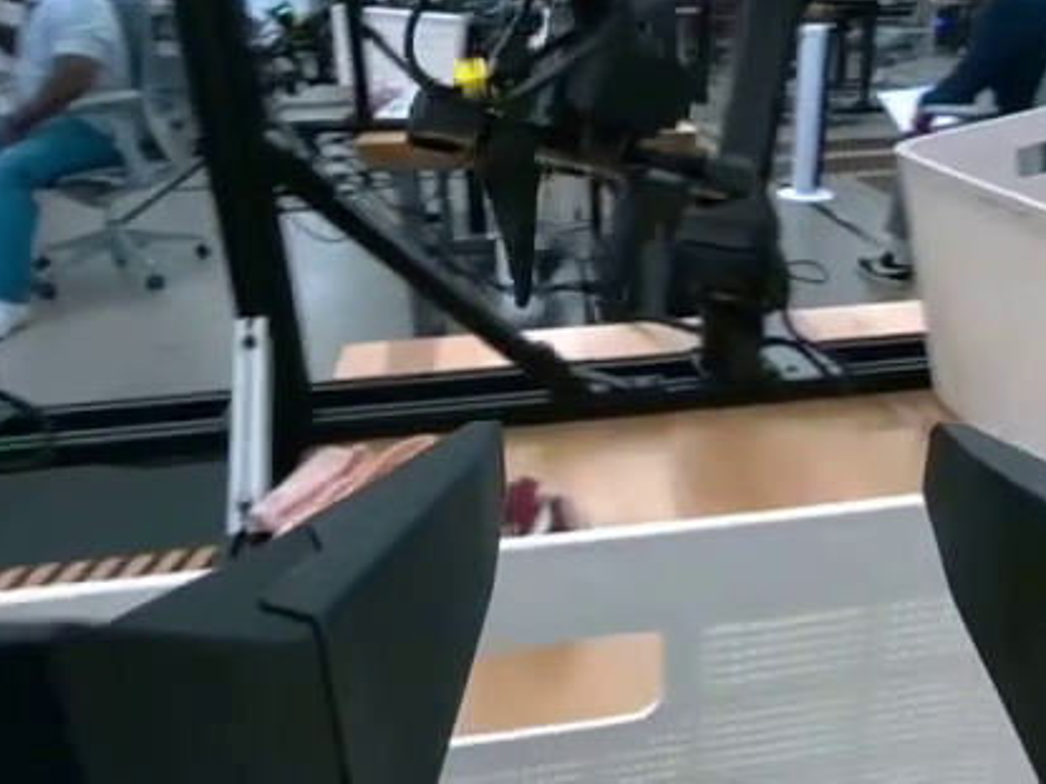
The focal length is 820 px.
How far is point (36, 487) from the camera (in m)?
0.594
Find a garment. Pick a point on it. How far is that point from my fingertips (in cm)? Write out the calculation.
Where the fingertips would meet: pixel (708, 469), depth ~ 10.9 cm
Garment: pixel (1019, 23), depth ~ 263.5 cm
Forward = object depth - fingertip depth = 263.5 - 10.9 = 252.6 cm
Right of the fingertips ~ 125.6 cm
Down from the fingertips ~ -101.2 cm
Total distance = sqrt(forward**2 + right**2 + down**2) = sqrt(252.6**2 + 125.6**2 + (-101.2)**2) = 299.7 cm
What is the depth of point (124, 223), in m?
3.463
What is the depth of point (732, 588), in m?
0.190
